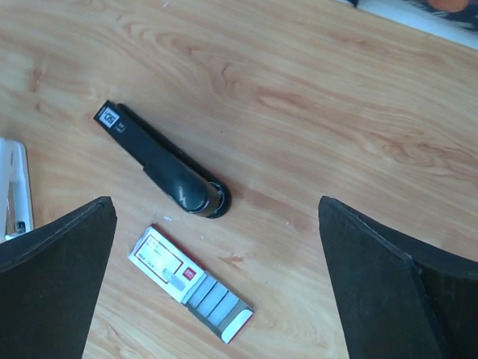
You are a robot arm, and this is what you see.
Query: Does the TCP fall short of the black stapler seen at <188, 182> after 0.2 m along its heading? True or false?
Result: false
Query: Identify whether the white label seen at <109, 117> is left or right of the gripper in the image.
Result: left
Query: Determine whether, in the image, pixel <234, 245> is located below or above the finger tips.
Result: below
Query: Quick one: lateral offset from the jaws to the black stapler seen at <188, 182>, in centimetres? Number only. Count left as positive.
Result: 1.7
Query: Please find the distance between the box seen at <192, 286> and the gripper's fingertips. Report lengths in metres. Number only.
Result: 0.200
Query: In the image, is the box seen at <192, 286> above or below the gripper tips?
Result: below
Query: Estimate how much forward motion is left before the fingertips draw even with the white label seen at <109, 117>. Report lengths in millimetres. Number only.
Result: 153
